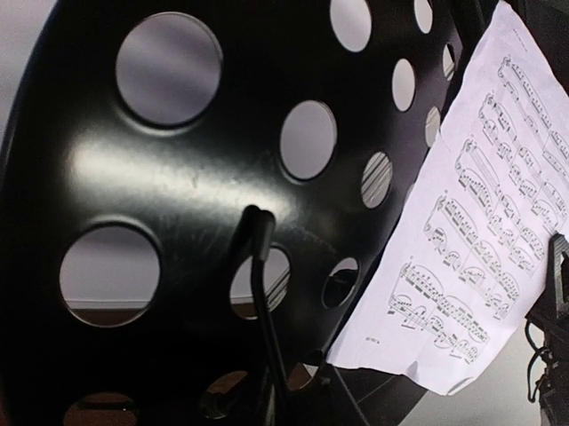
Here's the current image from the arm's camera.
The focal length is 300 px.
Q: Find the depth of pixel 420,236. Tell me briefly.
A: 0.172 metres from the camera.
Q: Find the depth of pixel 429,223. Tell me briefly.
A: 0.175 metres from the camera.
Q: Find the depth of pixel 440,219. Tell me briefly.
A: 0.178 metres from the camera.
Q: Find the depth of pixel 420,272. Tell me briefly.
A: 0.177 metres from the camera.
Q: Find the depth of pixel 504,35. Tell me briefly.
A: 0.165 metres from the camera.
